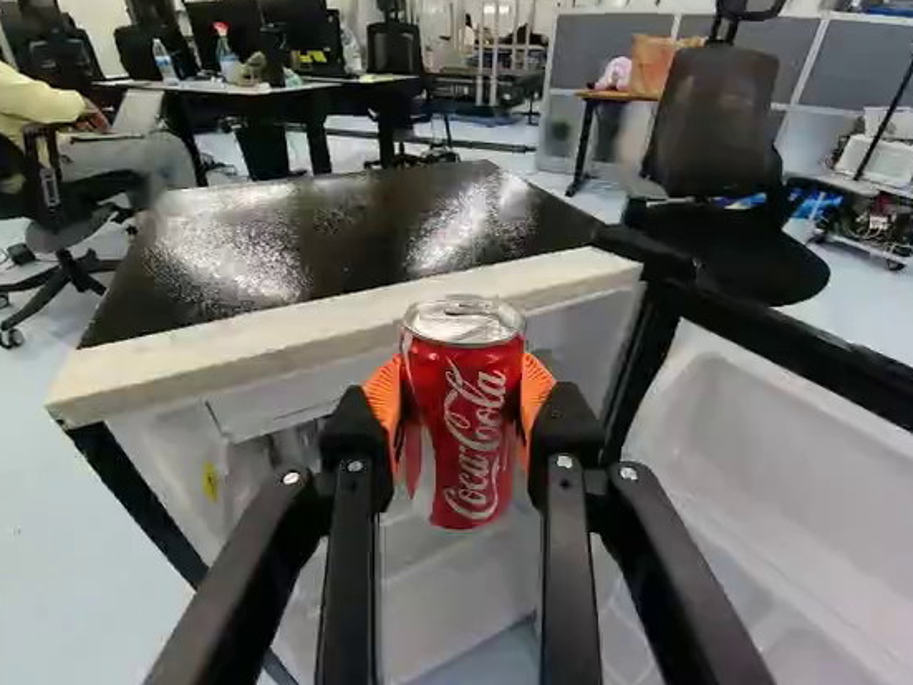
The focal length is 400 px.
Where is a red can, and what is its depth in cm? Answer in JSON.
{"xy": [466, 402], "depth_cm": 17.1}
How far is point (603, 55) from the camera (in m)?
2.992
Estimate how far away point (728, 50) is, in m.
1.240
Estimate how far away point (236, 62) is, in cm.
195.2
